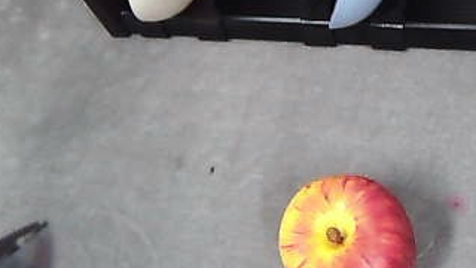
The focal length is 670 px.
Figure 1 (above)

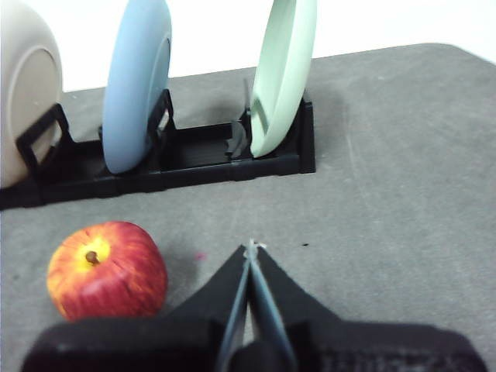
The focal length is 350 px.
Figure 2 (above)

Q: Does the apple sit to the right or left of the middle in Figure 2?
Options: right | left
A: left
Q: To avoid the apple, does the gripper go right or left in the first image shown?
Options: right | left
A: left
